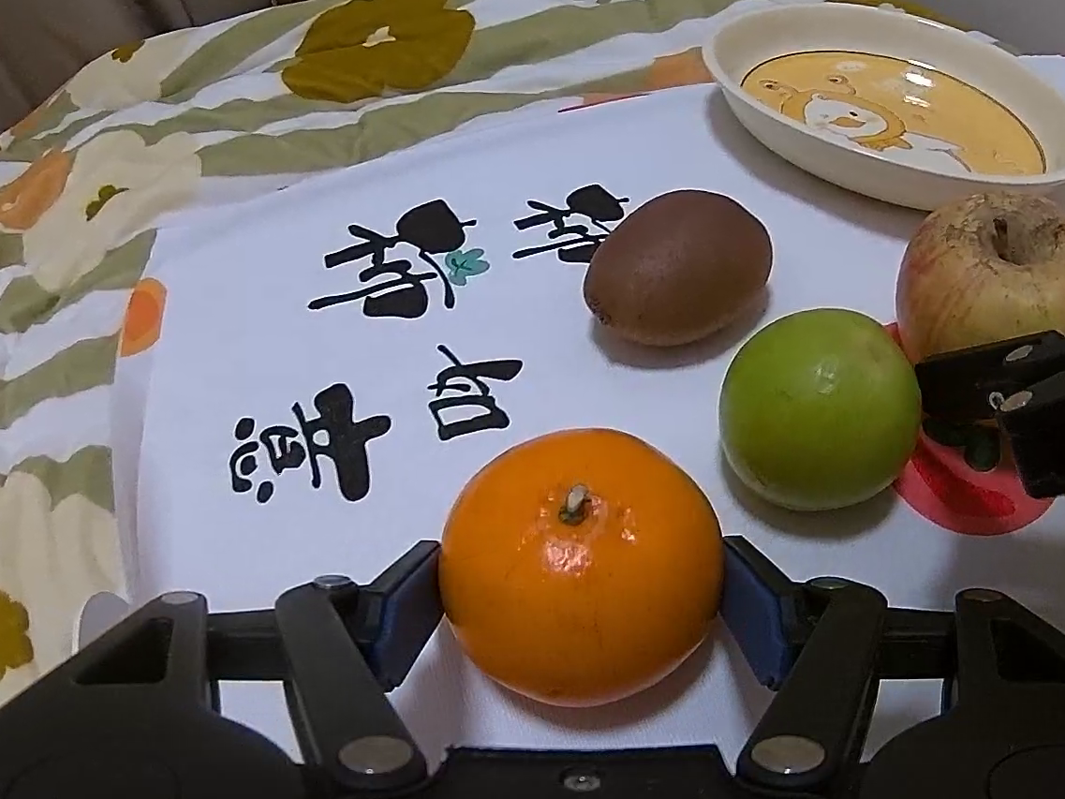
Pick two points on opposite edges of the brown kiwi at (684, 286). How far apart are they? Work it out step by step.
Real size ≈ 4.8 cm
Opposite edges: (648, 200), (707, 339)
Size in the image = √((707 − 648)² + (339 − 200)²) = 151 px
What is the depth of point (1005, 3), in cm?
85.8
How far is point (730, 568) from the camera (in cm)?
13.4
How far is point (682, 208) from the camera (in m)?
0.21
